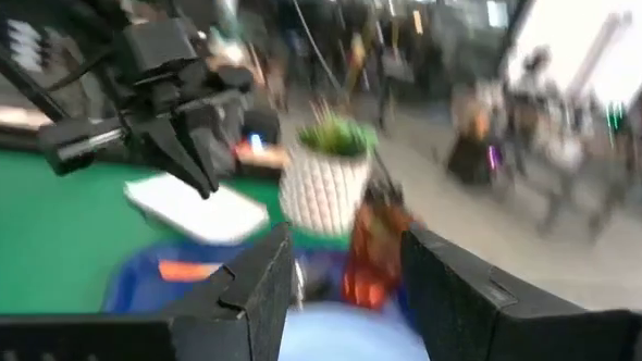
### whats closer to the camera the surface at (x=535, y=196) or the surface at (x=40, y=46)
the surface at (x=40, y=46)

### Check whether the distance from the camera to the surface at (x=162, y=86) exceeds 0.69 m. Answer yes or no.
no

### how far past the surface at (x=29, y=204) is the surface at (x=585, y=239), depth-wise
2.48 m

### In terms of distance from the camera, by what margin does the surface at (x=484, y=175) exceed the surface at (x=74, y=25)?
2.98 m

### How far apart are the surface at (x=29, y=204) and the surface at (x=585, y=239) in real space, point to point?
3.63 m

